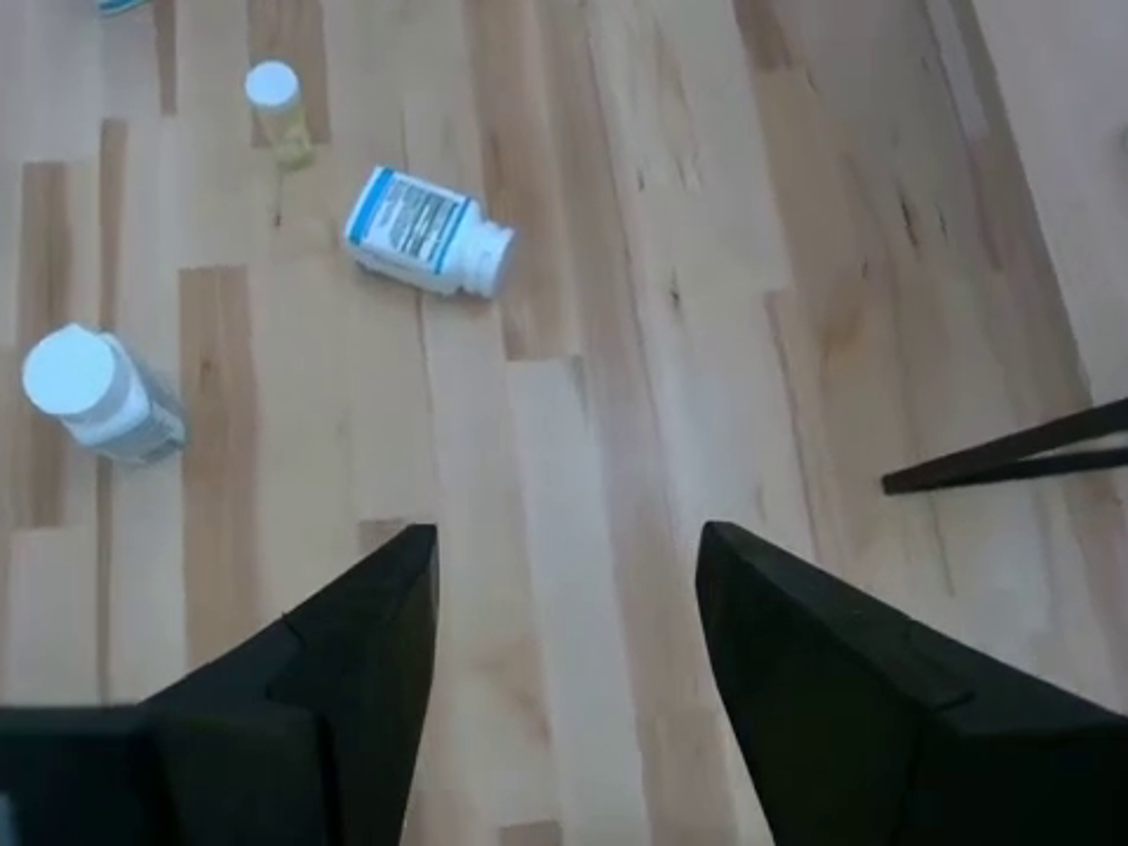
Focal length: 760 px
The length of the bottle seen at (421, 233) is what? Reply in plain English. That's around 8.6 centimeters.
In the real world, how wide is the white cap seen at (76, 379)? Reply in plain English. I'd say 4.2 centimeters.
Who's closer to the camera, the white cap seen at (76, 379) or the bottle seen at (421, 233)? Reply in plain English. The white cap is nearer.
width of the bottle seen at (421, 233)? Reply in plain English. I'd say 5.2 centimeters.
